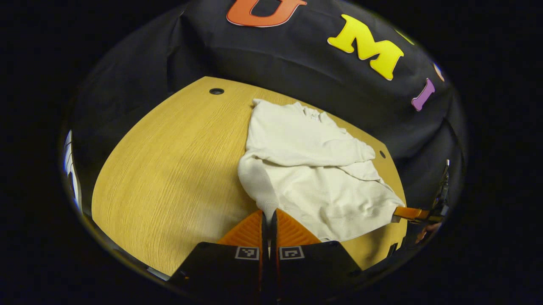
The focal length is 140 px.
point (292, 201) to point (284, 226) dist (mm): 121
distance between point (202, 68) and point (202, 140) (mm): 491
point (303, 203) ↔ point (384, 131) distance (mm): 749
